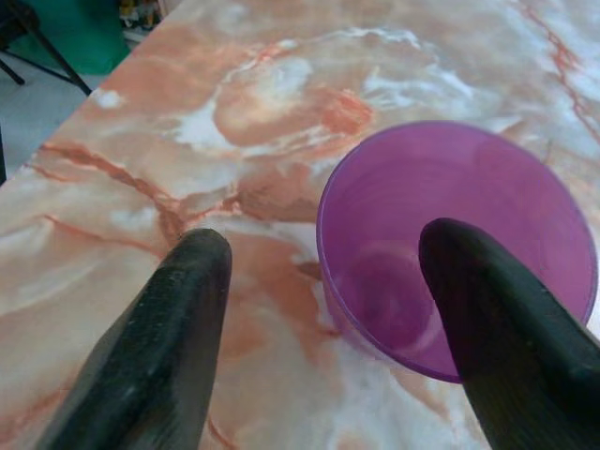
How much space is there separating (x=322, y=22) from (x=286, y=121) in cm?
12.2

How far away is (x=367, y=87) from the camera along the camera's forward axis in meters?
0.27

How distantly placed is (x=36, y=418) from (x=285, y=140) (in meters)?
0.18

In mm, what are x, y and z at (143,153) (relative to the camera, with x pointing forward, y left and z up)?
(224, 93, 44)

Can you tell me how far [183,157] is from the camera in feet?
0.74

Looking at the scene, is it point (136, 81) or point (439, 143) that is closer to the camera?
point (439, 143)

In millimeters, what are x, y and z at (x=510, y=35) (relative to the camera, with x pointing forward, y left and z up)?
(316, -175, 162)

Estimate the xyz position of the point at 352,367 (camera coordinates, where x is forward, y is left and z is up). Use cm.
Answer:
(16.6, -2.2, -6.1)

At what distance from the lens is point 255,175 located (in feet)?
0.72

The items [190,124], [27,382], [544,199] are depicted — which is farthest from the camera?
[190,124]

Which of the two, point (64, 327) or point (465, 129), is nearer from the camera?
point (465, 129)

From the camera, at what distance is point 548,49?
308 millimetres

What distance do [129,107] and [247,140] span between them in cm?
8.2

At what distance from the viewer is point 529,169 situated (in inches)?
4.30

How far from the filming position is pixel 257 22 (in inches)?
11.94

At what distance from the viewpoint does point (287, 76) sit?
26.8 cm

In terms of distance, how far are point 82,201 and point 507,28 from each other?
0.35 meters

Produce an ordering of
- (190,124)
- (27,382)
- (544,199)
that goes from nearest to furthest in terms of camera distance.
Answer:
1. (544,199)
2. (27,382)
3. (190,124)

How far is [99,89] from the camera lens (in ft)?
0.83

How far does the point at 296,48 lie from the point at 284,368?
0.23 metres

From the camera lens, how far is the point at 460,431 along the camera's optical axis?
6.11 inches

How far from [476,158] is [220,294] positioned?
87mm

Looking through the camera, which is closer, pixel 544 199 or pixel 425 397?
pixel 544 199
